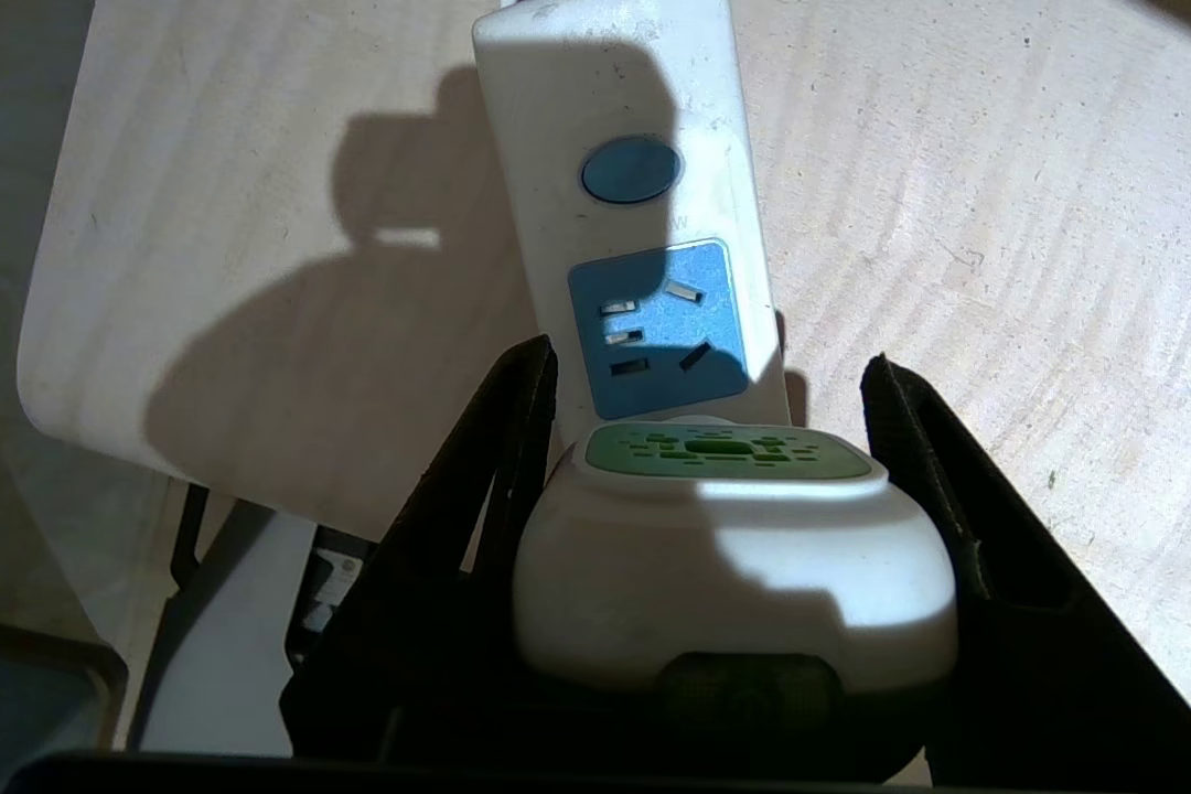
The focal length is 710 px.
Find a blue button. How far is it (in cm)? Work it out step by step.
Pixel: (631, 169)
Endpoints: (582, 170), (679, 170)
Apparent size = 679 − 582 = 97 px
True size ≈ 1.9 cm
Distance from the camera = focal length × true size ÷ apparent size = 710 × 1.9 ÷ 97 = 13.9 cm
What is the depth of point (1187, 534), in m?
0.213
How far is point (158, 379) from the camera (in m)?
0.181
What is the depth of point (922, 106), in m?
0.179
